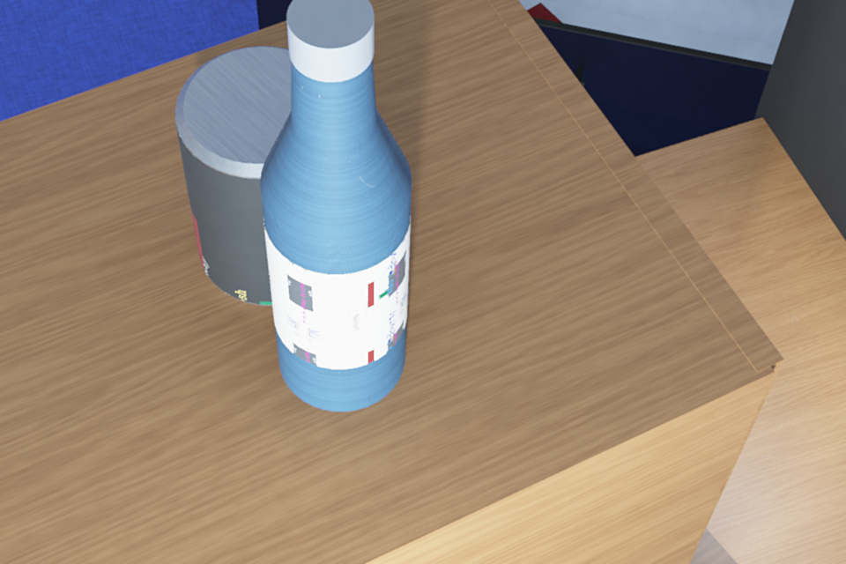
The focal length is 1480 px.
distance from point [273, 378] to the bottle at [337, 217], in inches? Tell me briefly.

I'd say 6.0 inches.

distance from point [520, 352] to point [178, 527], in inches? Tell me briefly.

I'd say 7.1 inches.

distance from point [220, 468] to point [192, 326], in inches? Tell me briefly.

I'd say 3.0 inches.

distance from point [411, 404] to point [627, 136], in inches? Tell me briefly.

I'd say 59.6 inches.

